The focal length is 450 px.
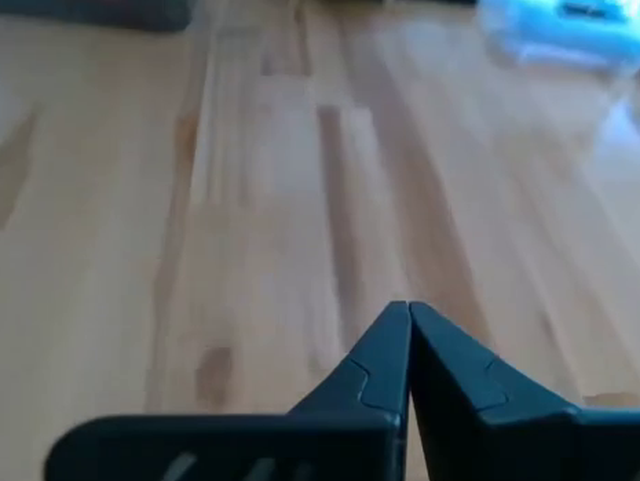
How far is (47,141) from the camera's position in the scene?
0.31m

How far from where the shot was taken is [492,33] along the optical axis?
47.2 centimetres

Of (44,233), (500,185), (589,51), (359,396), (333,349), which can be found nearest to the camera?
(359,396)

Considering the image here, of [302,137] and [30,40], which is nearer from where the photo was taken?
[302,137]

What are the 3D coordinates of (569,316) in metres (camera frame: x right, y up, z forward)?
(0.157, -0.048, 0.265)

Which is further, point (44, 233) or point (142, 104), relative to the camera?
point (142, 104)

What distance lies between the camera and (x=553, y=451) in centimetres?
3.6

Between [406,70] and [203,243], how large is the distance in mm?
265

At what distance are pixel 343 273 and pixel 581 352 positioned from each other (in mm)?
150

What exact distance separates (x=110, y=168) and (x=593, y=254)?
1.094ft

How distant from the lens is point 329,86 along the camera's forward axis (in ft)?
1.27

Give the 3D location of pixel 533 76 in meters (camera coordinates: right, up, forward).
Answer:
(0.222, 0.171, 0.441)

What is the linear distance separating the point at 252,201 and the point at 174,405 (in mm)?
133

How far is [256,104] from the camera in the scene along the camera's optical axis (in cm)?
36.0

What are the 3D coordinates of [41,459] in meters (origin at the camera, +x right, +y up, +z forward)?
(-0.115, -0.091, 0.197)

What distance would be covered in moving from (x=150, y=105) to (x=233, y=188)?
0.10 meters

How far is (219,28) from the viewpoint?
42.3cm

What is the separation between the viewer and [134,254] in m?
0.26

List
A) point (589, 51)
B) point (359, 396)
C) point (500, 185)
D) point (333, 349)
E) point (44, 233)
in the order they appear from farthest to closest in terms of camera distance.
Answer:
point (589, 51)
point (500, 185)
point (44, 233)
point (333, 349)
point (359, 396)

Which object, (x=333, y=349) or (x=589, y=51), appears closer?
(x=333, y=349)

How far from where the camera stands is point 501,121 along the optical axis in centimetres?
38.5

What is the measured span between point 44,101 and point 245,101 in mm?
137

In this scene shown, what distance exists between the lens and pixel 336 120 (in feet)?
1.17
